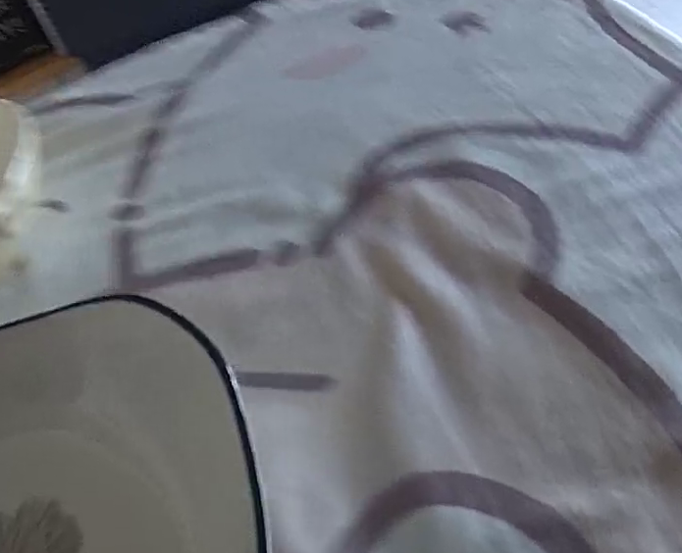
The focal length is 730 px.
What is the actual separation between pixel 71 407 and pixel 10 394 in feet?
0.070

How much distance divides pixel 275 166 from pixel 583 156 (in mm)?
143

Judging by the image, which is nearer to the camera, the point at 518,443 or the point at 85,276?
the point at 518,443

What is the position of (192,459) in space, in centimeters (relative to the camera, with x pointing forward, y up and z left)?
(16.4, -4.2, 3.4)

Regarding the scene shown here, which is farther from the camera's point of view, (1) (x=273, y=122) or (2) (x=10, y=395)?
(1) (x=273, y=122)

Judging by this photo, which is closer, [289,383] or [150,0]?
[289,383]

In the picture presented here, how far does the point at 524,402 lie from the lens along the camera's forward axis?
22.8 centimetres

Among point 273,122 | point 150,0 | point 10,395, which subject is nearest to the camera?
point 10,395

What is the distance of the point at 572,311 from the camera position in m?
0.249

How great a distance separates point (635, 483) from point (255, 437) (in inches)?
4.92

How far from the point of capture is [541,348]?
0.241 meters

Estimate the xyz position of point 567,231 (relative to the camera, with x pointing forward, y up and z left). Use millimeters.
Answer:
(276, 20, -88)

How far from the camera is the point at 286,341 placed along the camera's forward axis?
0.269 m

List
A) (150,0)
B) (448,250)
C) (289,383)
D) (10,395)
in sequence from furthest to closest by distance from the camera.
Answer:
(150,0) → (448,250) → (289,383) → (10,395)

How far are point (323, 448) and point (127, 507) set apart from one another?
0.077 m

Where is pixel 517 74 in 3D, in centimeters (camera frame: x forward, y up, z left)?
(36.0, 10.6, -9.1)

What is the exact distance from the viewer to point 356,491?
219 mm

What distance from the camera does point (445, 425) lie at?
22.8 centimetres

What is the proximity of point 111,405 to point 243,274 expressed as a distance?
124 millimetres

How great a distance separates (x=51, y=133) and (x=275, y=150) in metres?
0.172

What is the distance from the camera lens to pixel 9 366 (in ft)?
0.628

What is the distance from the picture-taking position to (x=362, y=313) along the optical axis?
270 millimetres

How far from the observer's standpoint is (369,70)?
0.391 m
